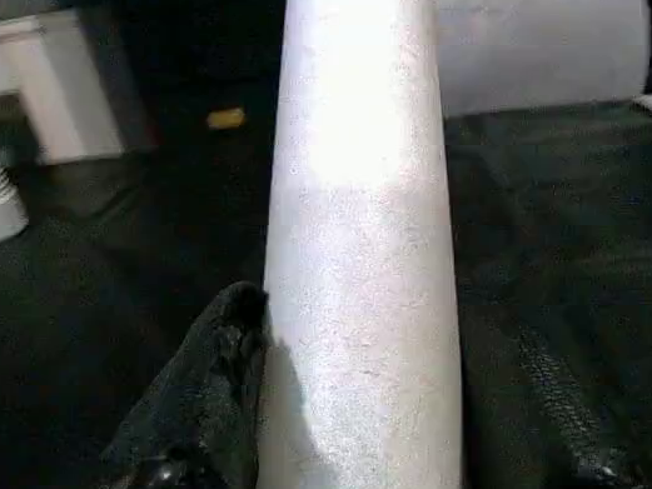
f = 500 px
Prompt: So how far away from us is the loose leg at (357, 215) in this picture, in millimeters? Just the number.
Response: 93

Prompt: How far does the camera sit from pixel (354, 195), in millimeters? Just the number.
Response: 95

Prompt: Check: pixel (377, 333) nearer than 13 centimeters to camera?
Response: yes

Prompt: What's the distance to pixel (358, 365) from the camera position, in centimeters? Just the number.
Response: 8.1

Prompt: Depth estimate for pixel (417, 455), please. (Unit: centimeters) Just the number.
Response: 7.7

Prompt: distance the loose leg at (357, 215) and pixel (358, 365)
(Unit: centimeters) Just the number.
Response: 2.8

